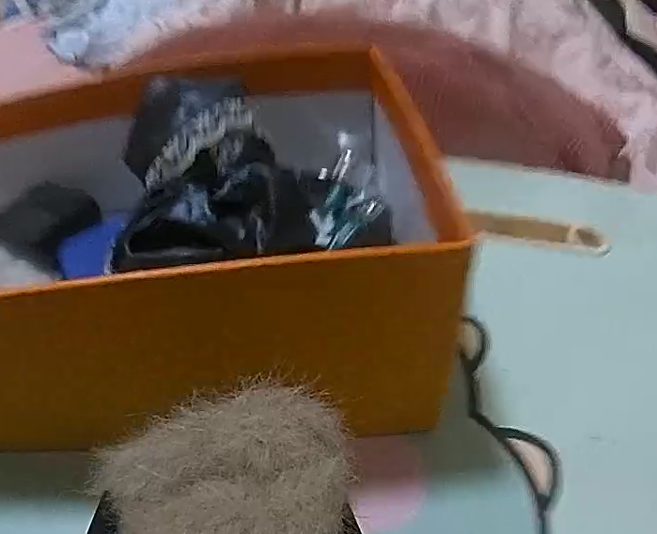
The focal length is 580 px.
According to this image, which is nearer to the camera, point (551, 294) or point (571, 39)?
point (551, 294)

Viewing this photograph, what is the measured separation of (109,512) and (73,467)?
69 millimetres

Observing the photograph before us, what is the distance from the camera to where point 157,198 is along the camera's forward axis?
16.1 centimetres

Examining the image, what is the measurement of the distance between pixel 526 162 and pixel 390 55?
3.45 inches

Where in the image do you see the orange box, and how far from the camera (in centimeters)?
(129, 353), 12.2 centimeters

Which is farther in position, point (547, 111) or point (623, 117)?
point (623, 117)

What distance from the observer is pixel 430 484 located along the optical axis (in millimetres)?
146

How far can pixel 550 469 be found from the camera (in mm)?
148

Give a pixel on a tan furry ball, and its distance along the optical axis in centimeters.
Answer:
(227,485), 9.0 centimeters

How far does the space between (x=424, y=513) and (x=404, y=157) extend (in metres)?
0.099

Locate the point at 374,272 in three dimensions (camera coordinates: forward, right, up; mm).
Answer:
(114, 9, -1)

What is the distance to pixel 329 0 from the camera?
1.909ft

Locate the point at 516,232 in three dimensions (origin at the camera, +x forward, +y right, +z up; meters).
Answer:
(0.230, 0.078, 0.016)

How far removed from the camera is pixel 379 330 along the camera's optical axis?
0.125 meters

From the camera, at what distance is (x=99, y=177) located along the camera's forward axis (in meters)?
0.220

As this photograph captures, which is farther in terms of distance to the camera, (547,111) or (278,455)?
(547,111)

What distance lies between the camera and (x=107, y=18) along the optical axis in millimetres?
1014

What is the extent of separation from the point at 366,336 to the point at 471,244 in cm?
3.1

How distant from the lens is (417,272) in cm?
11.5
